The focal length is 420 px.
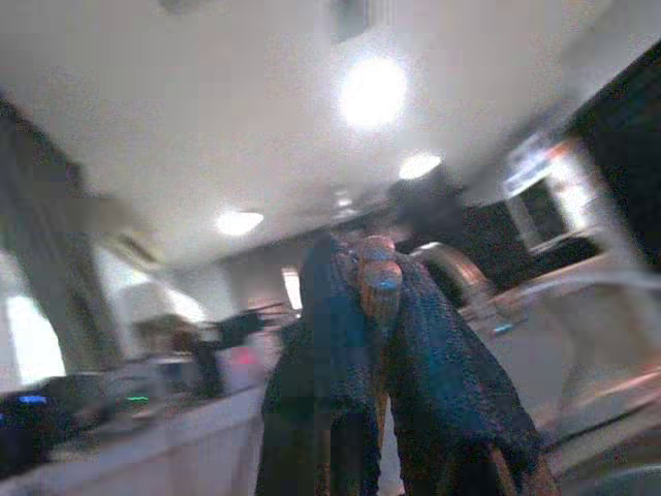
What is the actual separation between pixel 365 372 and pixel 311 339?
1.0 centimetres

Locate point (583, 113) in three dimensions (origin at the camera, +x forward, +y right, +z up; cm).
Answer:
(59.8, 36.2, 19.9)

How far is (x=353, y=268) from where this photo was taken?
0.271 ft

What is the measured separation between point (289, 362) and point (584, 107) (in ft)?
2.249

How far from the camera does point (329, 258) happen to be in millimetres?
84

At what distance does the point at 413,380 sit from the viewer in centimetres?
6.6

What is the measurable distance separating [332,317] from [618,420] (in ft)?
2.251

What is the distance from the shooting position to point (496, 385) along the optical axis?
0.063 meters

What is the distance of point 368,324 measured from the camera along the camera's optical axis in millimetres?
72

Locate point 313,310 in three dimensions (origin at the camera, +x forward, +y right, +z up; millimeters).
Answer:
(72, -4, -11)

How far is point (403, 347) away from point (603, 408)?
670 millimetres

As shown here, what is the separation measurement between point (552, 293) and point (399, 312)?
2.016ft

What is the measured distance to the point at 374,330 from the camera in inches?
2.87

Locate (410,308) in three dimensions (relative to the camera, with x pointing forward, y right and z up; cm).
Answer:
(7.3, 1.3, -1.0)

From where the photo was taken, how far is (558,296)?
606 mm

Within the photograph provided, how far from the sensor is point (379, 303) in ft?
0.243

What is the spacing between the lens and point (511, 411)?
0.201 ft
